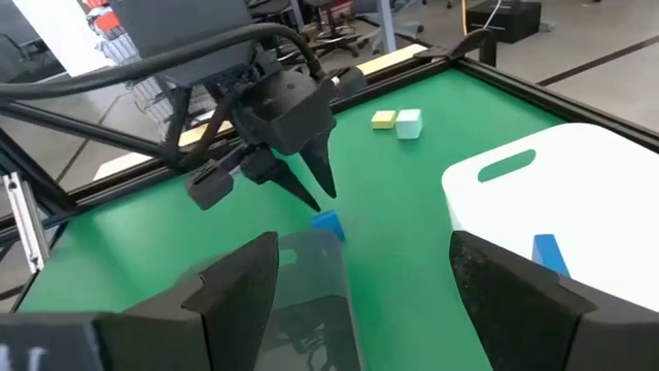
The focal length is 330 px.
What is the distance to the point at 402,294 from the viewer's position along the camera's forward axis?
0.29 m

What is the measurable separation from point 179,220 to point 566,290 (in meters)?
0.47

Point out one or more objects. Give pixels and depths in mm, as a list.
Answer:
- yellow block [383,122]: 493 mm
- mint block [410,123]: 449 mm

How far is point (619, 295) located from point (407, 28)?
136.23 inches

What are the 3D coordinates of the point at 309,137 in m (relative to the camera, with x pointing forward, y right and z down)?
(0.235, -0.015, -0.035)

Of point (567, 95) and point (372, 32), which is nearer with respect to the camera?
point (567, 95)

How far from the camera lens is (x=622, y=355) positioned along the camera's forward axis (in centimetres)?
5.0

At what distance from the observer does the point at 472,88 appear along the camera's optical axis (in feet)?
1.72

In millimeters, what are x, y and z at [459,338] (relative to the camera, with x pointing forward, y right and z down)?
(248, 97, 113)

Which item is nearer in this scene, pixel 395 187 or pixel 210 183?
pixel 210 183

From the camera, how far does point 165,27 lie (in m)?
0.17

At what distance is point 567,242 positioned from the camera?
11.01 inches

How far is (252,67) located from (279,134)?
0.204 feet

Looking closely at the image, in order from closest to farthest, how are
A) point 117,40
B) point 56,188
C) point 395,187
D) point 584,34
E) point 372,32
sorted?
point 395,187, point 56,188, point 117,40, point 584,34, point 372,32

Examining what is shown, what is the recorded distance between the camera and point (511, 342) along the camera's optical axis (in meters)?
0.08

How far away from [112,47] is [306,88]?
7.843ft

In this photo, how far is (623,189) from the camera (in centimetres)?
26.2

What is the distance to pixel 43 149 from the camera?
326.0 cm
